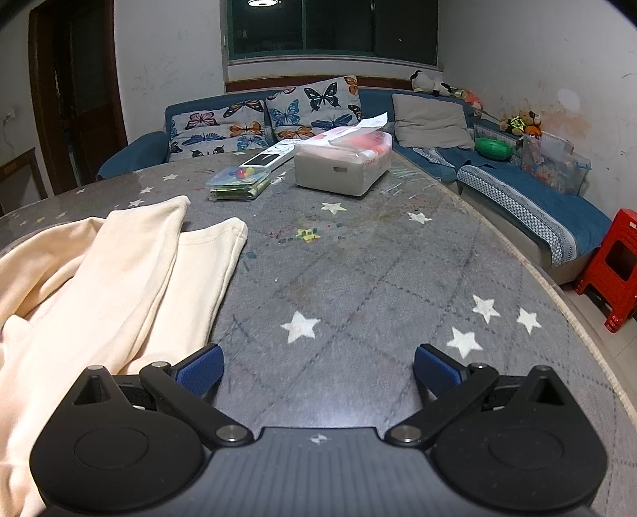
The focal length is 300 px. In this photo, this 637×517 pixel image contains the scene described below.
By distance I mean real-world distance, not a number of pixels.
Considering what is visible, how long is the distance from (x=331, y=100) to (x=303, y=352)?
1.928 m

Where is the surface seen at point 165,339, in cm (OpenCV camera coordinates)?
(-9.1, 3.8, 15.9)

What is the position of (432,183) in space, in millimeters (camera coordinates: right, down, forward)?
(158, -127, 373)

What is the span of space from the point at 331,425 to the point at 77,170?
3.101 metres

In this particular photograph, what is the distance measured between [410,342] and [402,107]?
6.994 ft

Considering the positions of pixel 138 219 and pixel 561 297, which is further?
pixel 138 219

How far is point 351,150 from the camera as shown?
299mm

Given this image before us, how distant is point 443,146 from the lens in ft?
5.888

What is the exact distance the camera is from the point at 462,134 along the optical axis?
1821mm

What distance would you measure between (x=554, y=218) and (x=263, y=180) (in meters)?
1.323

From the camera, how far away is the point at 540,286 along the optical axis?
20.2cm

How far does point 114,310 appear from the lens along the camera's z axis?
178 millimetres

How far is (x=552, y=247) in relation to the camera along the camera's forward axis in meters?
0.953

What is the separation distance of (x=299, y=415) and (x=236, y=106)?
1950 millimetres

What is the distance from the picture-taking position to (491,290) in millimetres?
201

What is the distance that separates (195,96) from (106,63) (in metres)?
0.979

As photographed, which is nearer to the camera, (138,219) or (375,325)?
(375,325)

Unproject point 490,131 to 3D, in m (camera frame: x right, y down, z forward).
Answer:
(1.286, -1.075, 1.745)

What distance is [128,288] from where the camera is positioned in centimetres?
19.7

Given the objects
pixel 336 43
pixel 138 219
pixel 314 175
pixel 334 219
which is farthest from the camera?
pixel 336 43

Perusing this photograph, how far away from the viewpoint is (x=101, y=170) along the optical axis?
1.095 metres

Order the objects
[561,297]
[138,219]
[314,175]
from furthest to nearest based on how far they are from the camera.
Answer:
[314,175] → [138,219] → [561,297]

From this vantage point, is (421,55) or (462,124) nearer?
(462,124)
